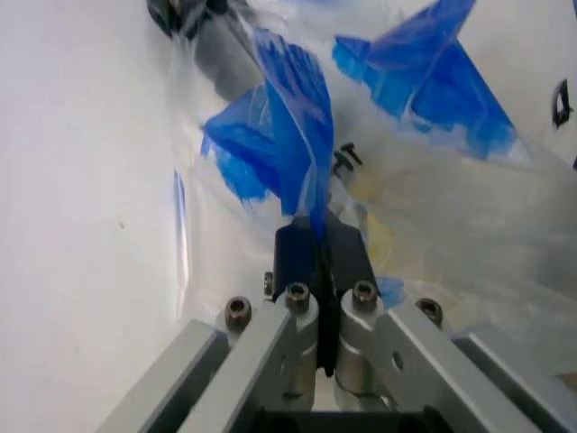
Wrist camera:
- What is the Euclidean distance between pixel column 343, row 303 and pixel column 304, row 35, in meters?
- approx 0.209 meters
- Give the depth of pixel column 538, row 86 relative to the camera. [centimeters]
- It's roughly 45.1 centimeters from the lens.
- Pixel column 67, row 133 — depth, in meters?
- 0.195 meters or so.
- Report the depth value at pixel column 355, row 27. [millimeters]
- Estimated at 267 millimeters.
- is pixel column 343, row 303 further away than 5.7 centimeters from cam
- yes
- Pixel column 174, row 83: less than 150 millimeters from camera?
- no
